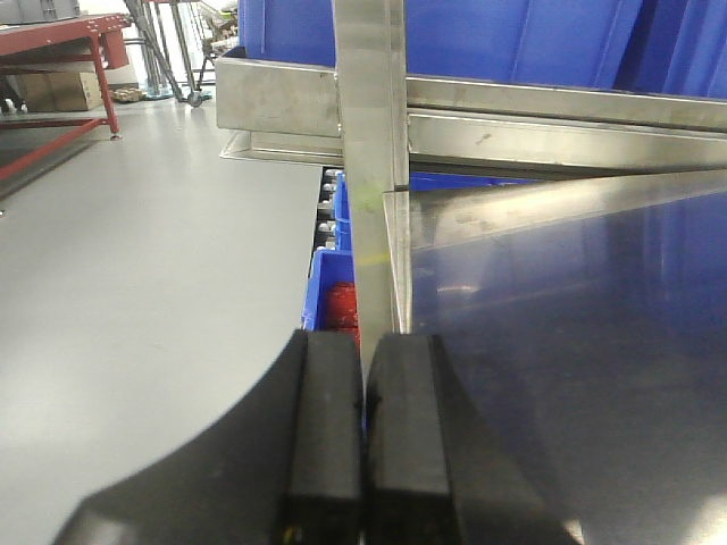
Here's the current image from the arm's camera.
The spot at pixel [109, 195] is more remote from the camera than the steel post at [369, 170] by 2010 mm.
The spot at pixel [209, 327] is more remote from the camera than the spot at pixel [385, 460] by 1610 mm.
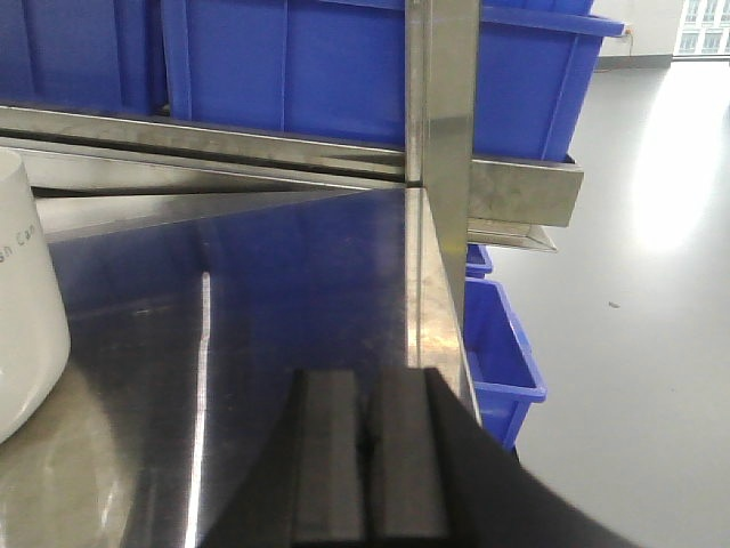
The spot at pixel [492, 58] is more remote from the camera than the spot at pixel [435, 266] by 159 mm.
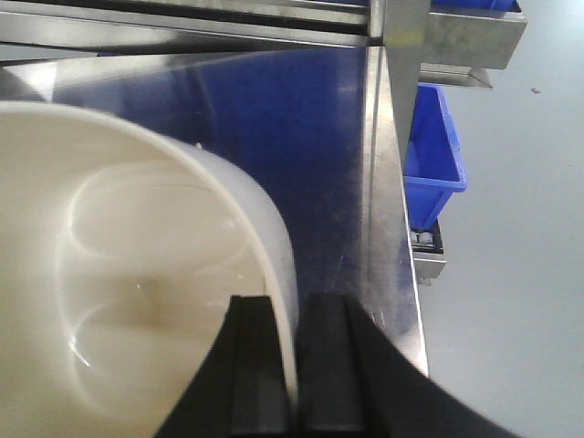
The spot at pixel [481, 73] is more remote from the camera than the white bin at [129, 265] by 482 mm.
